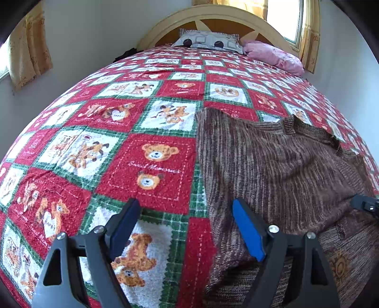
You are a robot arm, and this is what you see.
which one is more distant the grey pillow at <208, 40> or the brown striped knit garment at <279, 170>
the grey pillow

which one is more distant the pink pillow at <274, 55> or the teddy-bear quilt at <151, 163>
the pink pillow

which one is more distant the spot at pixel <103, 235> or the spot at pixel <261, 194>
the spot at pixel <261, 194>

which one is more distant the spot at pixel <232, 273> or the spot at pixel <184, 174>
the spot at pixel <184, 174>

